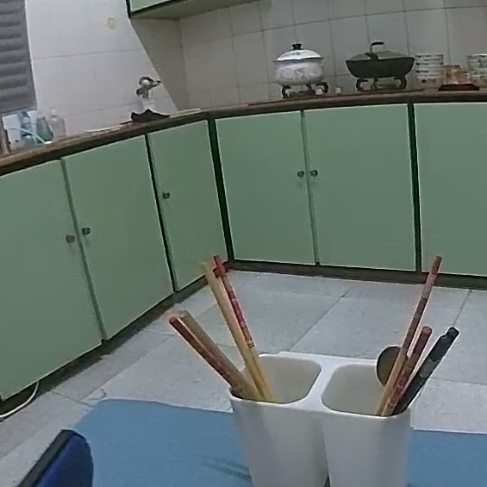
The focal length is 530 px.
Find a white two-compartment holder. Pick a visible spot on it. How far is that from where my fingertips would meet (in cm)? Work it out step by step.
Where the fingertips would meet: at (308, 427), depth ≈ 12.9 cm
White two-compartment holder: at (321, 433), depth ≈ 41.1 cm
Forward = object depth − fingertip depth = 41.1 − 12.9 = 28.2 cm
Right of the fingertips ≈ 1.2 cm
Down from the fingertips ≈ 8.5 cm
Straight-line distance = √(forward² + right² + down²) = √(28.2² + 1.2² + 8.5²) = 29.5 cm
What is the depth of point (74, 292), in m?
1.730
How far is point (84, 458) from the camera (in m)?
0.106
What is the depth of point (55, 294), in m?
1.654
